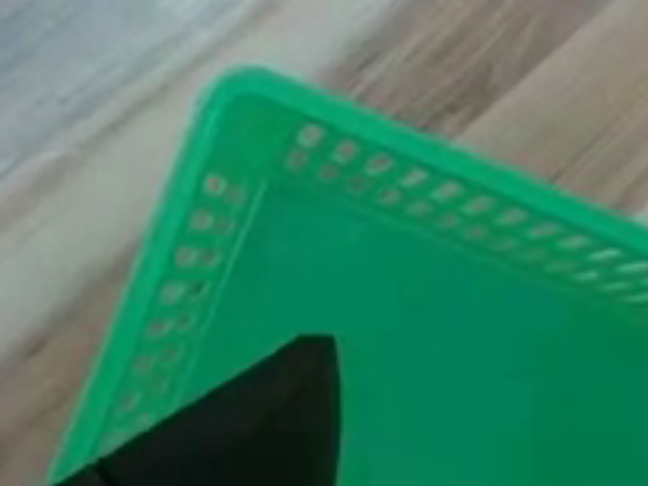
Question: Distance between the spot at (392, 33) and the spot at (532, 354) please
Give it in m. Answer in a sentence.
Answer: The vector from the spot at (392, 33) to the spot at (532, 354) has a length of 0.084 m.

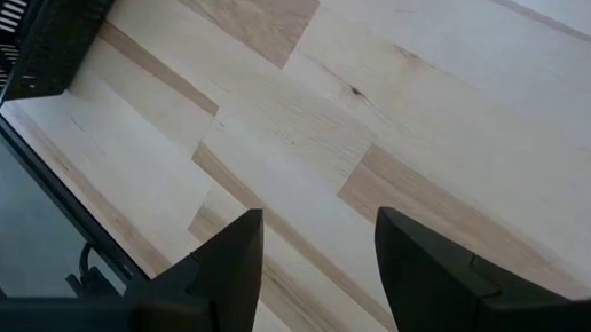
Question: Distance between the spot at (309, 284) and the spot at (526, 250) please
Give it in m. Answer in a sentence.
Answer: The vector from the spot at (309, 284) to the spot at (526, 250) has a length of 0.118 m.

